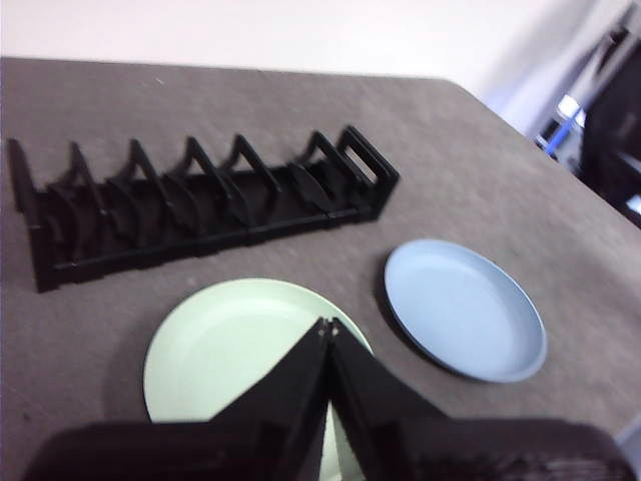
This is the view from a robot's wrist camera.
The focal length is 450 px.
Q: Identify whichever of the blue plate located at column 465, row 307 and the green plate located at column 230, row 346 lies farther from the camera. Answer in a sentence.
A: The blue plate is more distant.
Q: Is the rack located at column 195, row 206 less than 230 mm away from where the picture was taken? Yes or no?
A: no
Q: How far would I have to move to get from the rack located at column 195, row 206 to the green plate located at column 230, row 346 in a straight line? Answer in a sentence.
A: My estimate is 162 mm.
Q: Is the gap between the camera and point column 392, row 144 smaller than 2000 mm? Yes or no?
A: yes
Q: depth from camera for point column 68, row 178
Tell me briefly.
A: About 450 mm.
